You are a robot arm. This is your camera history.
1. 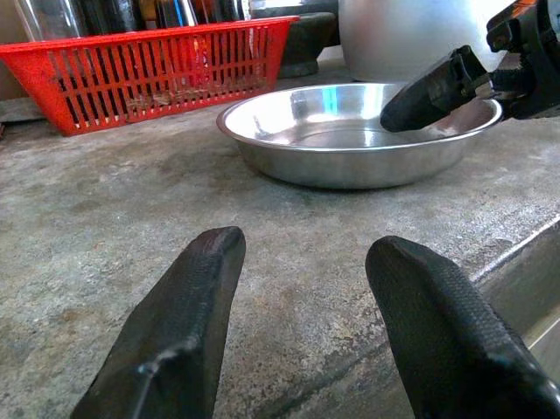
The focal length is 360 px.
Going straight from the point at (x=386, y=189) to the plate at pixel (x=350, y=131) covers 0.099 m.
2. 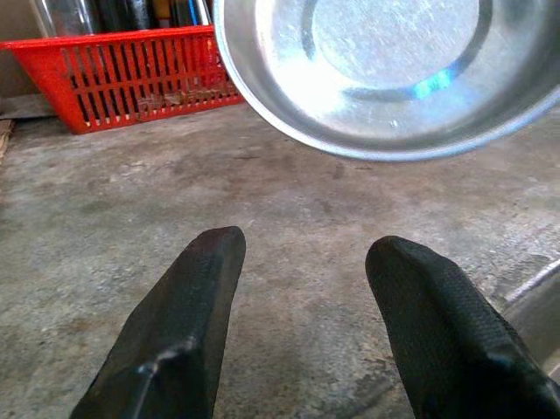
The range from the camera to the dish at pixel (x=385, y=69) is 0.161 m.
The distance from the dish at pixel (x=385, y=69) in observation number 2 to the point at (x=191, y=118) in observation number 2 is 0.262 m.
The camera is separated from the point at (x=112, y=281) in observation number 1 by 0.141 m.
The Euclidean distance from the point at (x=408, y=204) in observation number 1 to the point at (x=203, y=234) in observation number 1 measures 0.113 m.
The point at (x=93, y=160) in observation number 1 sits 0.281 m from the camera.
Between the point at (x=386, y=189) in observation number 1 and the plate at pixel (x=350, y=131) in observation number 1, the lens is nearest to the point at (x=386, y=189) in observation number 1.
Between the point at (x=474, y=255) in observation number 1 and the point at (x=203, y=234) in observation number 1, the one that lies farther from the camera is the point at (x=474, y=255) in observation number 1.
